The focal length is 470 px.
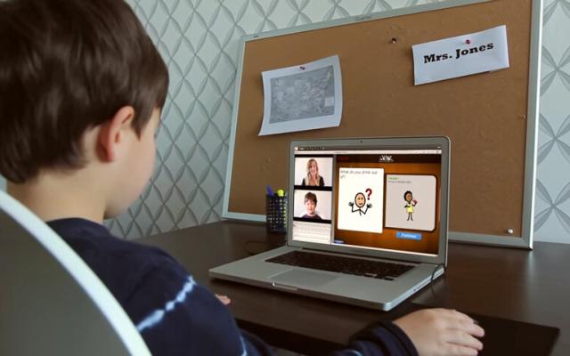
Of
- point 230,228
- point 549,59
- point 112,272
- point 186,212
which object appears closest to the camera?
point 112,272

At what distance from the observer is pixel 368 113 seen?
46.7 inches

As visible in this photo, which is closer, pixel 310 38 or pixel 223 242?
pixel 223 242

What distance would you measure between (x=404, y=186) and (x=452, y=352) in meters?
0.37

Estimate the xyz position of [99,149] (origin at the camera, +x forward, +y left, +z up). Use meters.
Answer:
(0.48, 0.19, 0.03)

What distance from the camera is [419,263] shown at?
82 cm

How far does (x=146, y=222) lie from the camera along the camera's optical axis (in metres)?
1.70

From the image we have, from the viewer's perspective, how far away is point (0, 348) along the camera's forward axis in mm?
335

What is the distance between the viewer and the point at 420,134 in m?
1.11

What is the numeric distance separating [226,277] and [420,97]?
2.11 feet

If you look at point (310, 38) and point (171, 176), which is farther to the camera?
point (171, 176)

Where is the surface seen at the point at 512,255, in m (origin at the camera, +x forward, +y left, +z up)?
(0.92, -0.45, -0.15)

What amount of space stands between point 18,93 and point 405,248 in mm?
653

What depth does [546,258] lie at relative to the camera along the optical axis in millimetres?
899

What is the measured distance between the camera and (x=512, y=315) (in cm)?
61

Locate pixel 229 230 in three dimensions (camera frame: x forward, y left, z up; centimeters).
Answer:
(121, 14, -14)

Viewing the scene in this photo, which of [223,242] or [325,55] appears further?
[325,55]

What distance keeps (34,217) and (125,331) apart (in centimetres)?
9

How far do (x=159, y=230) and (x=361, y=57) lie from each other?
3.06ft

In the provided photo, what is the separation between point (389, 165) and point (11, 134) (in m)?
0.62

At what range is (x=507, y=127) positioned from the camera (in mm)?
1016

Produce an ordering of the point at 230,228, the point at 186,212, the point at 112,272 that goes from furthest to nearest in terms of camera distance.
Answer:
the point at 186,212 > the point at 230,228 > the point at 112,272

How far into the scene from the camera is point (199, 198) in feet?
5.13
